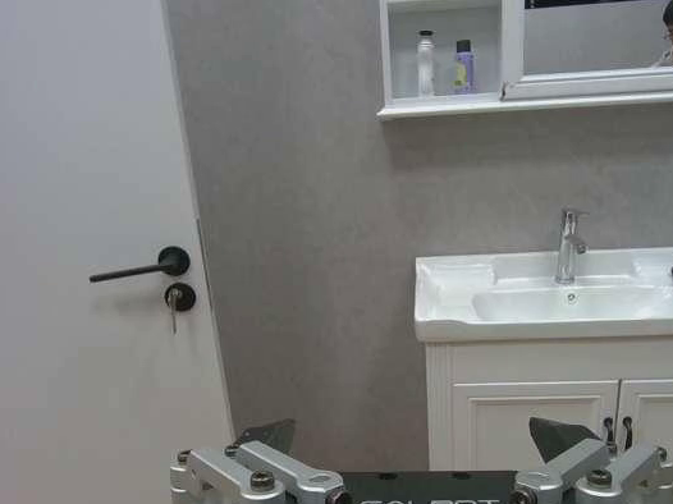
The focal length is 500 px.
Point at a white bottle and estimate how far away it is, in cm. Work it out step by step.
Position in the image: (426, 44)
Opposite edges: (425, 31), (426, 96)
Apparent span = sqrt((426 - 425)^2 + (96 - 31)^2) = 65 px
True span: about 15.0 cm
Depth = focal length * true span / apparent span = 500 * 15.0 / 65 = 115.4 cm
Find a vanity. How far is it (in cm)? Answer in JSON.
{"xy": [628, 353], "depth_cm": 96.8}
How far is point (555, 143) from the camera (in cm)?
129.3
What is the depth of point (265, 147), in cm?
134.2
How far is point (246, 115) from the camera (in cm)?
132.0
